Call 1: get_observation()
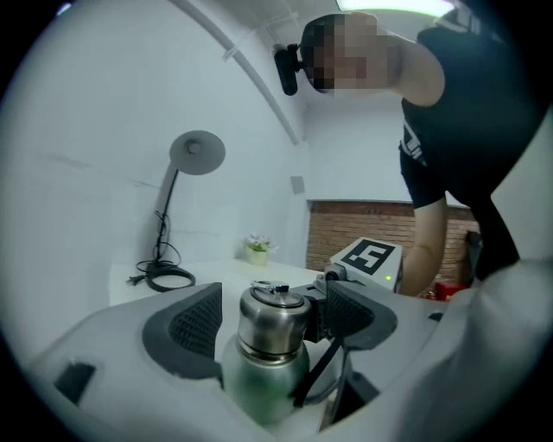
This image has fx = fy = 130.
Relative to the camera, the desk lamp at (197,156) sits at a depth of 321 millimeters.
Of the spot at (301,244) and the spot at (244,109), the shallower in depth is the spot at (244,109).
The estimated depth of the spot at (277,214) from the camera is 1117 millimeters.
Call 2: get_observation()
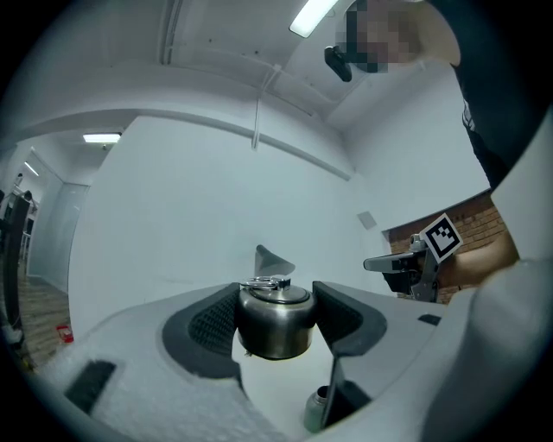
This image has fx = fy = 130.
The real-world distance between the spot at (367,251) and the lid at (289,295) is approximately 1556 millimeters.
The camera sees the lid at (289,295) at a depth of 94 millimeters.
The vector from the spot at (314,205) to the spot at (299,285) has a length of 632 millimeters.
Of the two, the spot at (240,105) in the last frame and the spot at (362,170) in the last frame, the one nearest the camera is the spot at (240,105) in the last frame.
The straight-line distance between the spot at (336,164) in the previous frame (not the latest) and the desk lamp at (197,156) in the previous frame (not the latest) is 1608 millimeters.
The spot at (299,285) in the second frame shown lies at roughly 753 millimeters from the camera.
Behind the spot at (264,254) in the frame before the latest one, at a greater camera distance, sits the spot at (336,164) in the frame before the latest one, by 770 millimeters.
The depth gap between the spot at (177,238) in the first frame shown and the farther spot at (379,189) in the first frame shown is 761 millimeters.
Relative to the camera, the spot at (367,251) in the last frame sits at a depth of 1254 millimeters.
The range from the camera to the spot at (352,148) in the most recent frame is 1654 millimeters.
